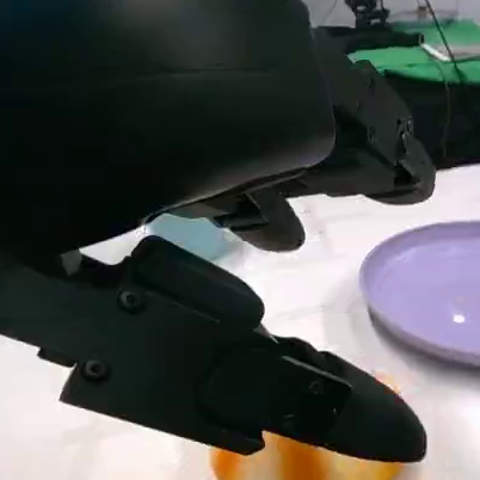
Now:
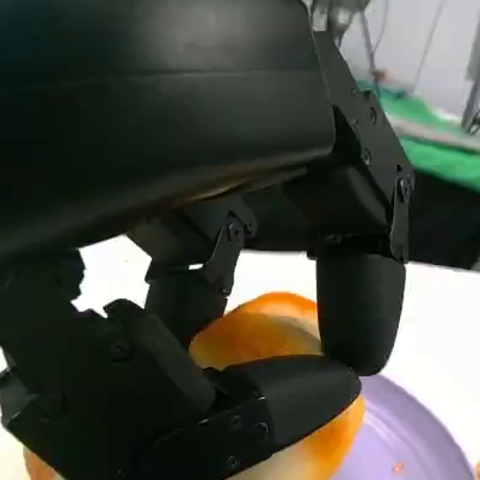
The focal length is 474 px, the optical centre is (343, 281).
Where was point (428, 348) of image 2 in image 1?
out of view
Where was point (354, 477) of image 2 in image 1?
out of view
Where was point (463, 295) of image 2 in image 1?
out of view
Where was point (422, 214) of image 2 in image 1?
out of view
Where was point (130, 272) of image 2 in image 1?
[312, 217]
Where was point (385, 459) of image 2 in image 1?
out of view
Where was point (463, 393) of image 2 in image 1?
out of view
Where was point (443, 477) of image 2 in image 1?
out of view
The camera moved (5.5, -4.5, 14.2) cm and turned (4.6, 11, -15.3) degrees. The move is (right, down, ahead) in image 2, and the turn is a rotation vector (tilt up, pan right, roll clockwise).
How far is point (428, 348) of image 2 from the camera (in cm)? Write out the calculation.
In image 1: out of view, so can't triangulate
Depth ~ 41.5 cm
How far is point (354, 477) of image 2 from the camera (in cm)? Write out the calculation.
In image 1: out of view, so can't triangulate
Depth ~ 26.0 cm
